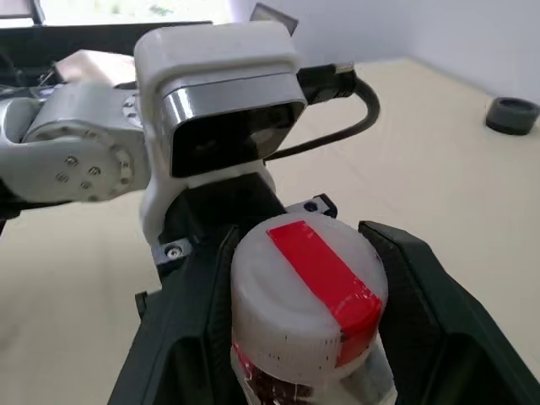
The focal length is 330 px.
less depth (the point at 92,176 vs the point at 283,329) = The point at 283,329.
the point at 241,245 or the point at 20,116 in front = The point at 241,245.
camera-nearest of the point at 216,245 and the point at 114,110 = The point at 216,245.
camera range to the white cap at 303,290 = 7.5 cm.
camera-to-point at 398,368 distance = 7.4 cm.
